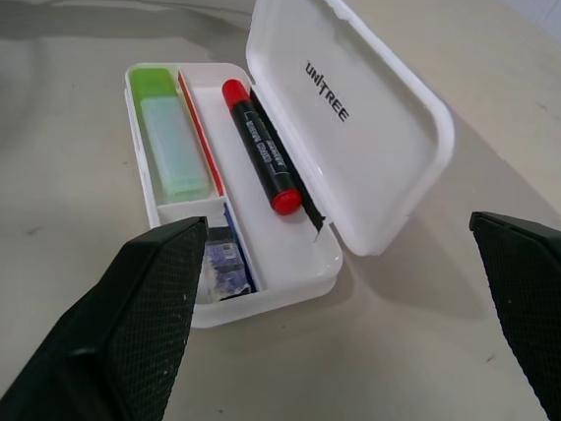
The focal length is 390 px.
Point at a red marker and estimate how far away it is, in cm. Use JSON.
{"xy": [285, 198], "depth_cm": 21.6}
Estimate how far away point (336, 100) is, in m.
0.193
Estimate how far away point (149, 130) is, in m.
0.232
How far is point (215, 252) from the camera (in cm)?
19.2
